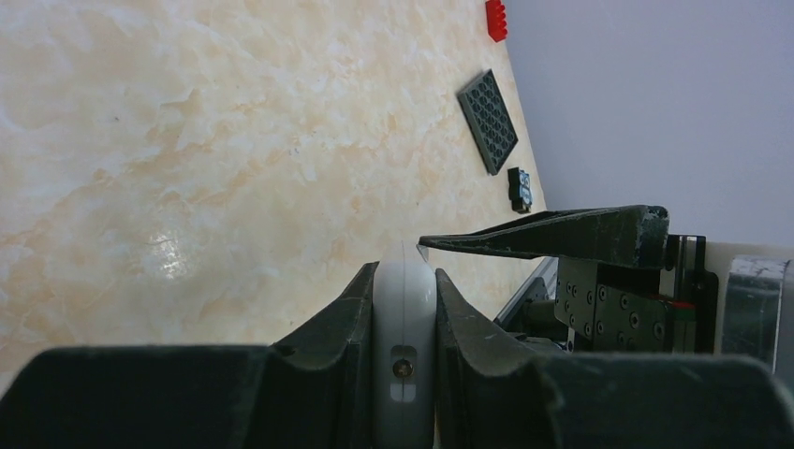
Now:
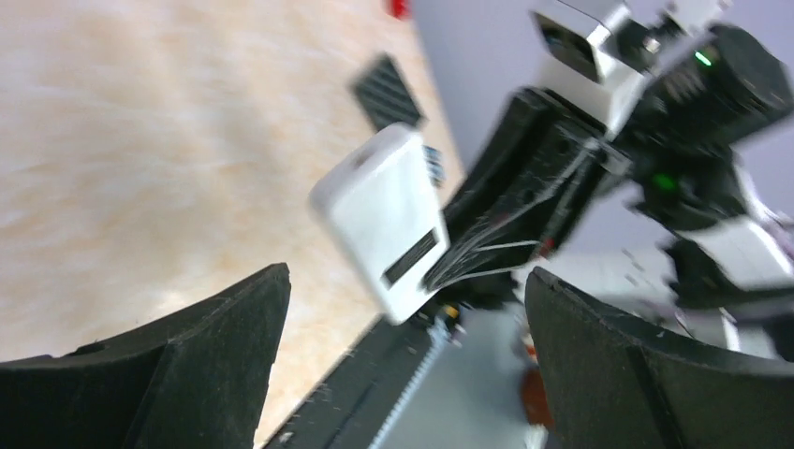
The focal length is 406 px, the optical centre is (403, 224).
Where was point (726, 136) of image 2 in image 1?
moved
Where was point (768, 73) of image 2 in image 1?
moved
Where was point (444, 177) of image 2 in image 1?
[531, 202]
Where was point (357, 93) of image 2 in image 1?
[461, 101]
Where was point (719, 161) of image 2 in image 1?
moved
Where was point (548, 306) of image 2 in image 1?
on the gripper
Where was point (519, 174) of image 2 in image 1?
moved
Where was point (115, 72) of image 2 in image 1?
[259, 25]
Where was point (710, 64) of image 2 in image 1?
moved
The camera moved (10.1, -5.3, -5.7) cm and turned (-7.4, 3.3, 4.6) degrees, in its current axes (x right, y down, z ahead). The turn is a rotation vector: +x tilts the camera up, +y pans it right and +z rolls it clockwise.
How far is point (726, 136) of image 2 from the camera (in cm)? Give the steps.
In image 1: it moved, so can't triangulate
Depth ≈ 24.1 cm
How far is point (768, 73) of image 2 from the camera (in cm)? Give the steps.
In image 1: it moved, so can't triangulate
Depth ≈ 22.5 cm
